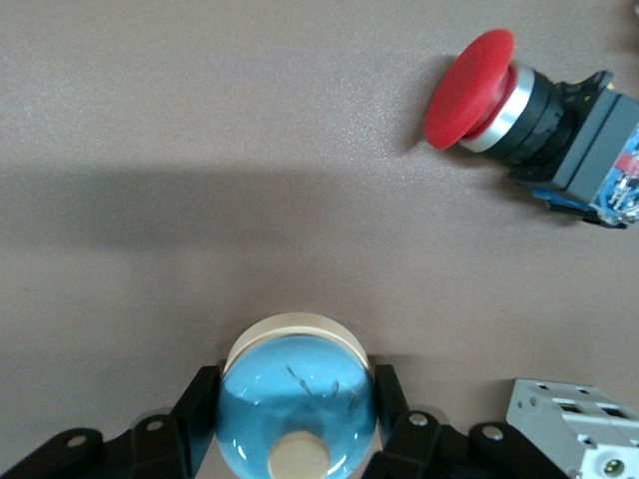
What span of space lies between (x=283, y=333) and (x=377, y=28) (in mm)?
114

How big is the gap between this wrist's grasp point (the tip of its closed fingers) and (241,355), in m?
0.040

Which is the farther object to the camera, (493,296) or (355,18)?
(493,296)

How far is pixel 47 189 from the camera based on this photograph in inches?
5.53

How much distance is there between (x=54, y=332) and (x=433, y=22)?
0.605 feet

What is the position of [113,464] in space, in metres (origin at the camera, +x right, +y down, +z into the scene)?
(-0.056, 0.060, 0.102)

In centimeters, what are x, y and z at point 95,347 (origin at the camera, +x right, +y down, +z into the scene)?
(-9.0, 4.3, 15.3)

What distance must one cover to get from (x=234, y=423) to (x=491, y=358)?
0.106 meters

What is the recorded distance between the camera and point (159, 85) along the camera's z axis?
0.135 metres

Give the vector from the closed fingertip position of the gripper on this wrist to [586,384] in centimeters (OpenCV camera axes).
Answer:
(12.5, 0.2, 0.1)

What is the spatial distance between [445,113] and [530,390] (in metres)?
0.115

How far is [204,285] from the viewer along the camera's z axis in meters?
0.150

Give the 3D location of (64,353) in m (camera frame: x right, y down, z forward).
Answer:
(-0.103, 0.045, 0.153)

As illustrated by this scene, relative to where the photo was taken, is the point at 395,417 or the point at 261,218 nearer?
the point at 395,417

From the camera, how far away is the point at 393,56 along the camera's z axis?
5.36 inches

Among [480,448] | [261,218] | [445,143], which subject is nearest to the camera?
[480,448]

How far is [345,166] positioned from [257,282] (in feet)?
0.184

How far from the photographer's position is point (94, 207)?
142 millimetres

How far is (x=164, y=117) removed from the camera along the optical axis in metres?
0.137

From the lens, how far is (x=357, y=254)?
15.0 centimetres

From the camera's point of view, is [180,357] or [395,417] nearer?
[395,417]

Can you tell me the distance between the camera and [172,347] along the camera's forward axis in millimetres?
154

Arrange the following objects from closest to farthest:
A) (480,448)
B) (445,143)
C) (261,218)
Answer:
(480,448)
(445,143)
(261,218)

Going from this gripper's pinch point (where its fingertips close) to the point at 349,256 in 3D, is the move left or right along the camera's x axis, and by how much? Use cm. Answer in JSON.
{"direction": "right", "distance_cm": 2.2}

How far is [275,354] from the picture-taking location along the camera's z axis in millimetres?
129
